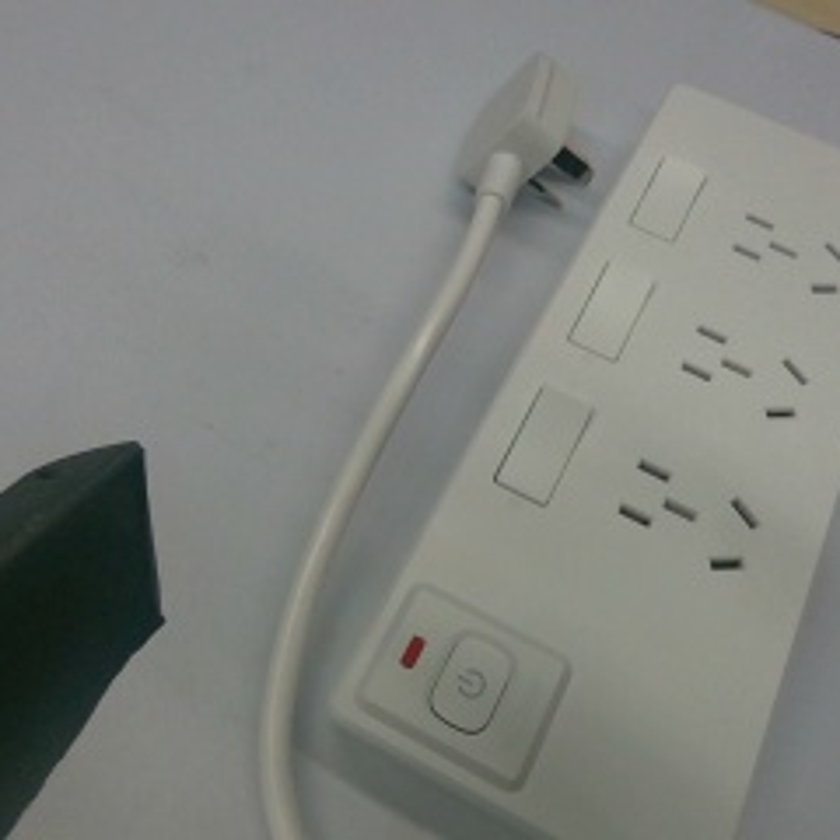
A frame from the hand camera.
What's your best estimate of how long the power button @ x=481, y=663 is?
0.018 m
To grasp the power button @ x=481, y=663, what opening width is needed?
0.013 m
Checking: how far is the white power strip @ x=568, y=670 from my camera right now?
A) 0.035 m B) 0.343 m C) 0.160 m D) 0.075 m
C) 0.160 m
